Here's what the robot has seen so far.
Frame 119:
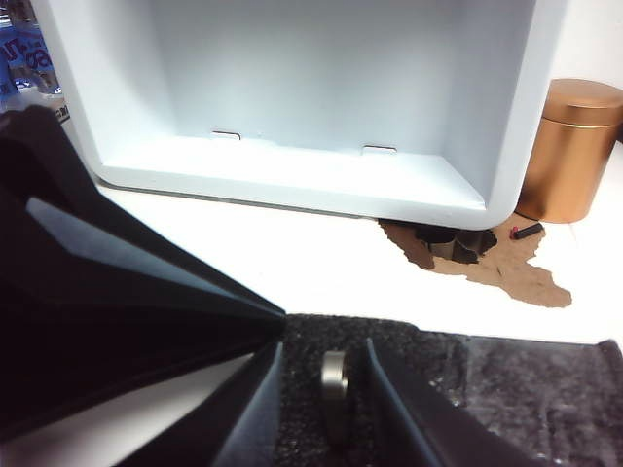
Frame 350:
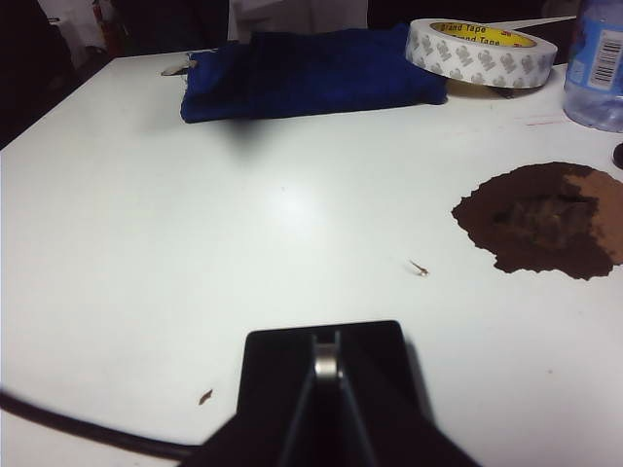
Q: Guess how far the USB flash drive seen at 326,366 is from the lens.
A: 3.5 in
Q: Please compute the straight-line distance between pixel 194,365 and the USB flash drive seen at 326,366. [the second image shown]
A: 3.4 in
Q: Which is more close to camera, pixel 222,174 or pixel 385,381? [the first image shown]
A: Pixel 385,381
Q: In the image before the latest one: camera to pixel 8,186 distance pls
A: 3.4 in
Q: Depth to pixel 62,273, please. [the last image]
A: 7.9 in
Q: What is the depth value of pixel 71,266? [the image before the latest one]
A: 3.1 in
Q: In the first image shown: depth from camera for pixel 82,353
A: 3.5 in
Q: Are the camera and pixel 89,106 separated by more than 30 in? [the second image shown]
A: No
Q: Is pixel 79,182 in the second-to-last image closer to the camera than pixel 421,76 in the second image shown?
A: Yes
